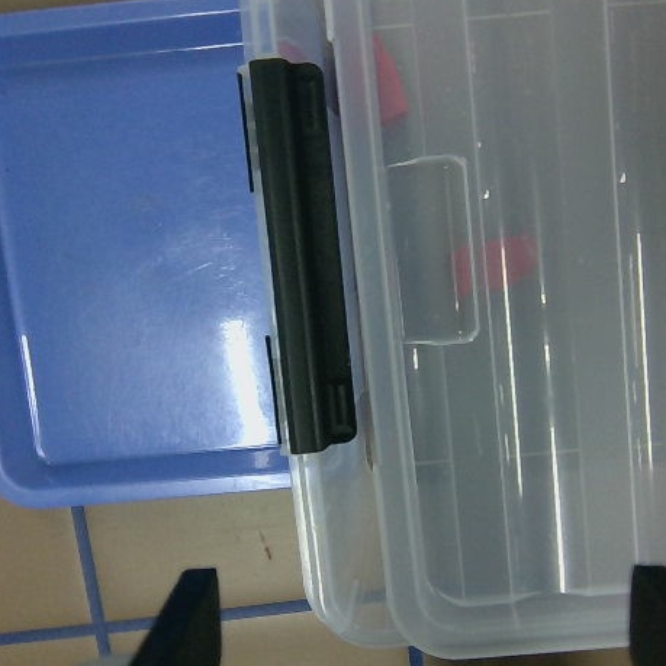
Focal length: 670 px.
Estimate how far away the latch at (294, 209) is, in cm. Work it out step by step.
Real span ≈ 17.9 cm
Edges: (279, 56), (319, 452)
Apparent span = √((319 − 279)² + (452 − 56)²) = 398 px
Depth = focal length × real span ÷ apparent span = 670 × 17.9 ÷ 398 = 30.1 cm
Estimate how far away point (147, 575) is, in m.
0.509
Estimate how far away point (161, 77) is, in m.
0.464
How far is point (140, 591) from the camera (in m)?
0.511
